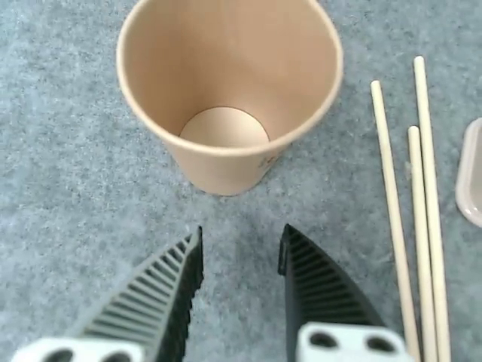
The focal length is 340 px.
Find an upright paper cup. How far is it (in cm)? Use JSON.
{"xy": [225, 97], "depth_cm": 19.1}
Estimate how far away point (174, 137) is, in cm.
10.0
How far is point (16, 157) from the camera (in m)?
0.19
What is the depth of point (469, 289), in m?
0.18
